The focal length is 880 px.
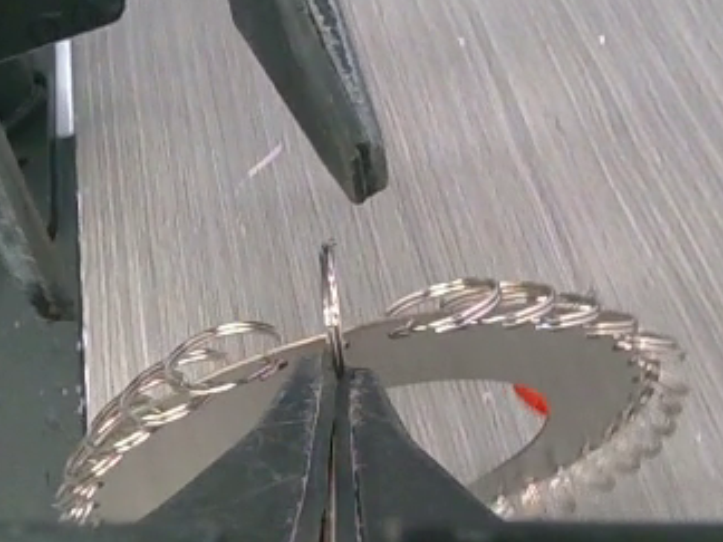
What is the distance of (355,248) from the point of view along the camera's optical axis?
1.355ft

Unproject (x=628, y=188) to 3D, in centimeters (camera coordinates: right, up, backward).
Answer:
(12.4, 3.8, -41.0)

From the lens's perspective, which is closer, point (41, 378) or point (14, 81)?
point (41, 378)

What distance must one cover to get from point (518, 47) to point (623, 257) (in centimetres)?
13.6

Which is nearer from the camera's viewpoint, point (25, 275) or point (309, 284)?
point (25, 275)

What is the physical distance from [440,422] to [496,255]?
0.084 metres

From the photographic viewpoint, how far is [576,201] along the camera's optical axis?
16.13 inches

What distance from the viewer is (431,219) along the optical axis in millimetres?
415

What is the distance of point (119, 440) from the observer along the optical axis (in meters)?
0.156

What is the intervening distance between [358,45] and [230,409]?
35.8cm

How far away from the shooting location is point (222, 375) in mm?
150

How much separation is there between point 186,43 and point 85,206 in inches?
4.57

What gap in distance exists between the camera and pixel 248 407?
153 mm

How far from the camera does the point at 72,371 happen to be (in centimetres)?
39.9

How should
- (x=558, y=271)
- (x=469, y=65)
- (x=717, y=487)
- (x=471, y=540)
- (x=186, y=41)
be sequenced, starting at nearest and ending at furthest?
(x=471, y=540), (x=717, y=487), (x=558, y=271), (x=469, y=65), (x=186, y=41)

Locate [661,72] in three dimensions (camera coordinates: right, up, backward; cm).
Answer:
(15.1, 10.0, -44.1)

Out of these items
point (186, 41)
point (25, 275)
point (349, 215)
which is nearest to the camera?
point (25, 275)

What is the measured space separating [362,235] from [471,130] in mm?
79

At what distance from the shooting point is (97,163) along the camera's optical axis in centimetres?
46.0

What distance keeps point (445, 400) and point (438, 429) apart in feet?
0.043

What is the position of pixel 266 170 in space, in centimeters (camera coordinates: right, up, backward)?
(-4.8, 5.1, -44.3)

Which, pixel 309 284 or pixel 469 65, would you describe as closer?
pixel 309 284

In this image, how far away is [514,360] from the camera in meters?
0.163
